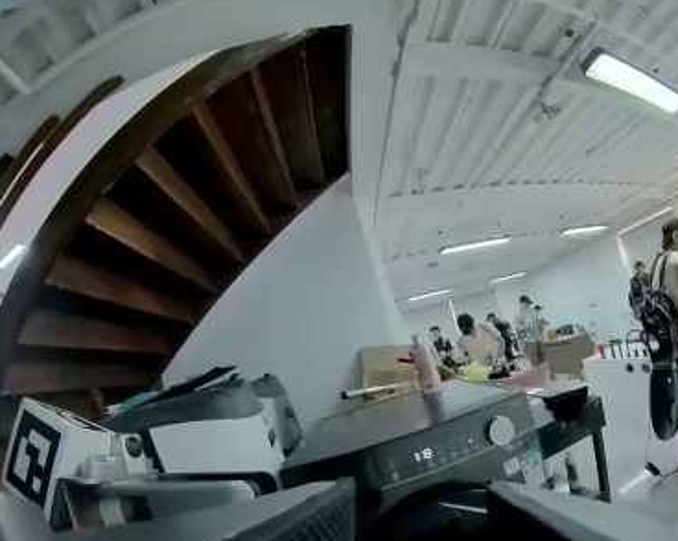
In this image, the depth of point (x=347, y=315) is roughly 207 cm.
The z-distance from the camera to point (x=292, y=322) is 203 cm.
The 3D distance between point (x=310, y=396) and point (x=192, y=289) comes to 108 cm.
